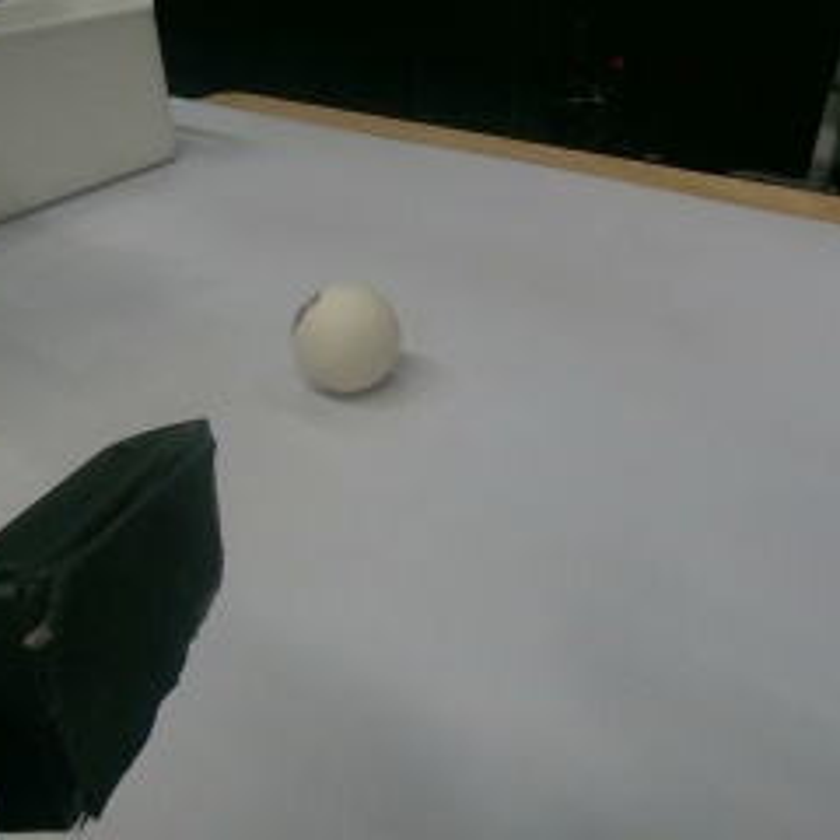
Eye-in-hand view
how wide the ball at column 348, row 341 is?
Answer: 3.8 centimetres
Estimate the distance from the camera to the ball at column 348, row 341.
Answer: 26.5 centimetres
